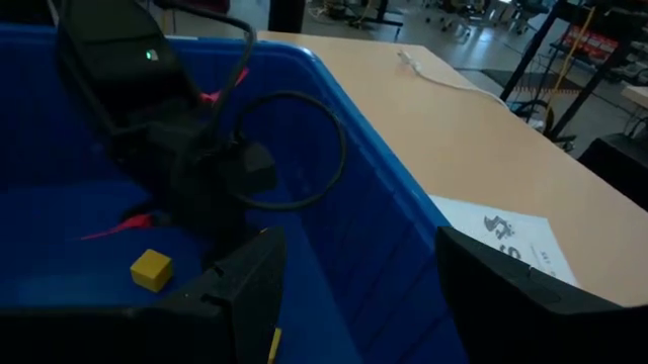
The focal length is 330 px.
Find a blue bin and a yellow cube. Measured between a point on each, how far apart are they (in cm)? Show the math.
Blue bin: pixel (366, 314), depth ≈ 33.3 cm
Yellow cube: pixel (152, 272), depth ≈ 35.2 cm
Offset across the image ≈ 23.1 cm
Depth offset = 35.2 − 33.3 = 1.9 cm
Total distance = √(offset across the image² + depth offset²) = √(23.1² + 1.9²) = 23.2 cm
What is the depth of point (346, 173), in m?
0.34
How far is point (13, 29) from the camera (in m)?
0.32
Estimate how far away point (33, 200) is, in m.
0.41
